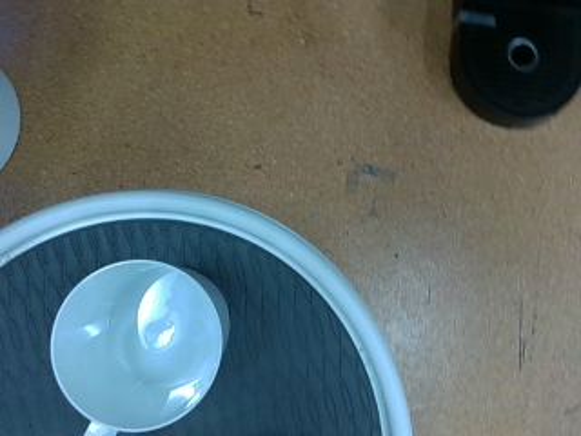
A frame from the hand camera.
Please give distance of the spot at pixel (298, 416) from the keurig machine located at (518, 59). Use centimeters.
37.9 cm
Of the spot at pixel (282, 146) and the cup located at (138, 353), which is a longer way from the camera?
The spot at pixel (282, 146)
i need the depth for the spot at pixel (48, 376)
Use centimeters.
31.4 cm
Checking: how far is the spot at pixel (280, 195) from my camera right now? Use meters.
0.509 m
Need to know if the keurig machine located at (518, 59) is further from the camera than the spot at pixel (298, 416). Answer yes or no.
Yes
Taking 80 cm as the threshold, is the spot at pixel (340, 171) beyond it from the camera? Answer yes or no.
No
